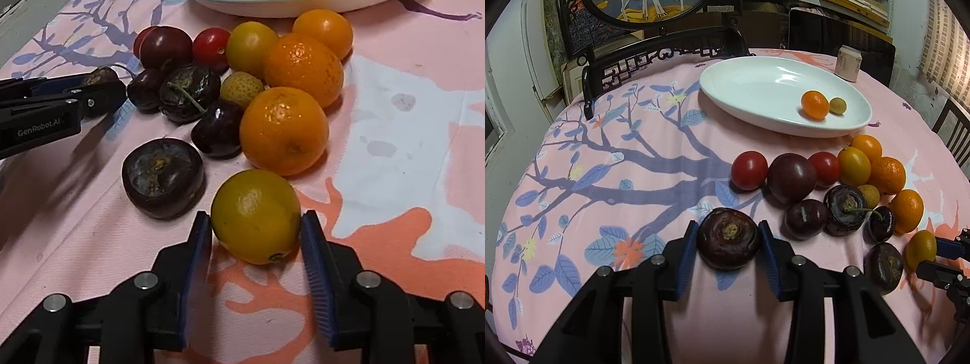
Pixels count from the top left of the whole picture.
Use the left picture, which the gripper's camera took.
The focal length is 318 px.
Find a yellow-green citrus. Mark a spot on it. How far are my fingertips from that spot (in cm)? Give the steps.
Where the fingertips would meet: pixel (261, 227), depth ≈ 12.9 cm
Yellow-green citrus: pixel (256, 215), depth ≈ 11.3 cm
Ahead = object depth − fingertip depth = 11.3 − 12.9 = -1.6 cm
Right of the fingertips ≈ -0.2 cm
Down from the fingertips ≈ -0.9 cm
Total distance = √(ahead² + right² + down²) = √((-1.6)² + (-0.2)² + (-0.9)²) = 1.8 cm
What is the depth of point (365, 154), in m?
0.150
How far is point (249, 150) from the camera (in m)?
0.141
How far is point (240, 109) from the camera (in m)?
0.164
